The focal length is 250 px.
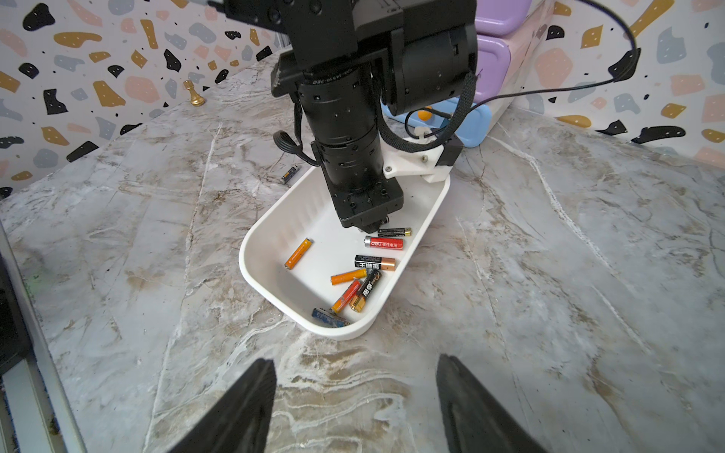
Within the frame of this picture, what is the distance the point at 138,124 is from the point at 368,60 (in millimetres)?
698

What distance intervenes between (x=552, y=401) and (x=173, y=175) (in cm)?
59.0

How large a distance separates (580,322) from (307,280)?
29.8cm

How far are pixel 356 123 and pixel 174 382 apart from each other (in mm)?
297

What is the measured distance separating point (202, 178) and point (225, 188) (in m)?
0.057

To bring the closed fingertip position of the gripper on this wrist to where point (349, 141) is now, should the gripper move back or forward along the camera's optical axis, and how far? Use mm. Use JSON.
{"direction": "forward", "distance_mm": 103}

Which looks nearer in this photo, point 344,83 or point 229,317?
point 344,83

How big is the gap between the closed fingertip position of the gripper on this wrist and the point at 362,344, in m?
0.184

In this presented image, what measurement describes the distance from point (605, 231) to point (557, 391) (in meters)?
0.206

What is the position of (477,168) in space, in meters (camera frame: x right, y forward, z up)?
(0.189, 0.400, 0.083)

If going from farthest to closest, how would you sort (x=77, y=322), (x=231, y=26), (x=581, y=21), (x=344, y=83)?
(x=231, y=26), (x=581, y=21), (x=77, y=322), (x=344, y=83)

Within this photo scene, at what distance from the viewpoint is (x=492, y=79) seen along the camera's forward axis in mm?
331

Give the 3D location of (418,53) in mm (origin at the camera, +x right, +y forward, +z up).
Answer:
(40, 165, 104)

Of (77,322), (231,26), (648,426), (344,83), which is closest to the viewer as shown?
(344,83)

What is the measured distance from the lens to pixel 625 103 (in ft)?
1.356

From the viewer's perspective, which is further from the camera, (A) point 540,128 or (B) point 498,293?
(A) point 540,128

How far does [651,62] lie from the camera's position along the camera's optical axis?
371mm

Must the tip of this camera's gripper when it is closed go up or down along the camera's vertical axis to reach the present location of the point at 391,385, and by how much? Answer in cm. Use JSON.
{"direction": "down", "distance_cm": 9.3}

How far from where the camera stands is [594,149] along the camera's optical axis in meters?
0.403

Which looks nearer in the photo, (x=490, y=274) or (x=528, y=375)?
(x=528, y=375)

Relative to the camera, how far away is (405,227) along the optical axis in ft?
1.093

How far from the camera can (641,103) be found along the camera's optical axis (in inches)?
15.81

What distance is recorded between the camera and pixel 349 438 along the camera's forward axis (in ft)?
0.733

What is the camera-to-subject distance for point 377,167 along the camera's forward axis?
23.4 centimetres

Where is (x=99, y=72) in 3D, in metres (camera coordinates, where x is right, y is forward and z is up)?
(-0.531, 0.521, 0.292)

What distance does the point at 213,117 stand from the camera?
0.544 m

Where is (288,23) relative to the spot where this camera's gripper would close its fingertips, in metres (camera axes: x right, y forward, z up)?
(-0.036, 0.034, 0.147)
